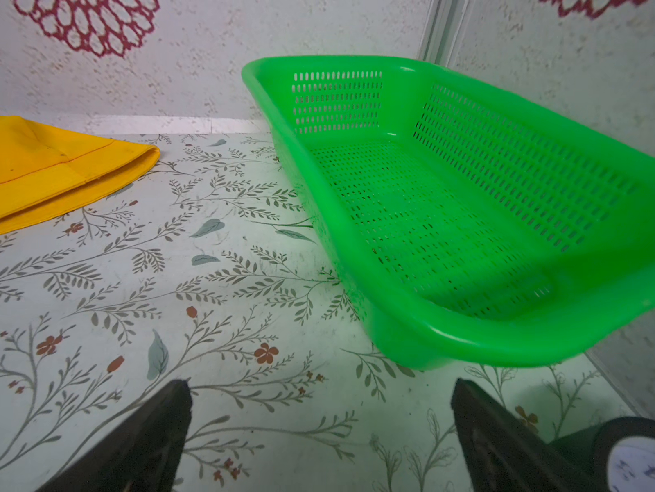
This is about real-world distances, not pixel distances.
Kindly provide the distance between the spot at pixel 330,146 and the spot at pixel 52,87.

approx. 38 centimetres

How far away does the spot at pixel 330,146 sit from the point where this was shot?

approx. 39 centimetres

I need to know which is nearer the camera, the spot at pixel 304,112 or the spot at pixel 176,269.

the spot at pixel 176,269

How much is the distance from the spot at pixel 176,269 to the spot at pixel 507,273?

approx. 29 centimetres

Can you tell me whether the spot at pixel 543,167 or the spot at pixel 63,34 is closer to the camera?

the spot at pixel 543,167

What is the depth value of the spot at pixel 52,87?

approx. 36 centimetres

